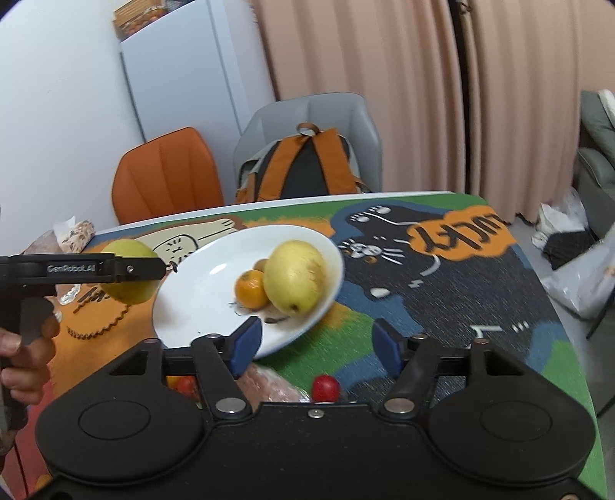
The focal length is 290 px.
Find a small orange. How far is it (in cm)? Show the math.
Position in the image: (250, 294)
Edge pixels: (247, 271), (253, 309)
Size in pixels = √((253 - 247)² + (309 - 271)²) = 38 px
Physical size ≈ 3.9 cm
Distance from the camera = focal length · physical size / size in pixels = 290 · 3.9 / 38 = 29.8 cm
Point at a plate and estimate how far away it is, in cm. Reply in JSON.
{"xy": [195, 299], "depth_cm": 30.8}
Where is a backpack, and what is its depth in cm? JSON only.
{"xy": [304, 165], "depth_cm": 74.0}
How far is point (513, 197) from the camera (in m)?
1.424
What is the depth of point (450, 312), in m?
0.248
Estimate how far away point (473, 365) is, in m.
0.072
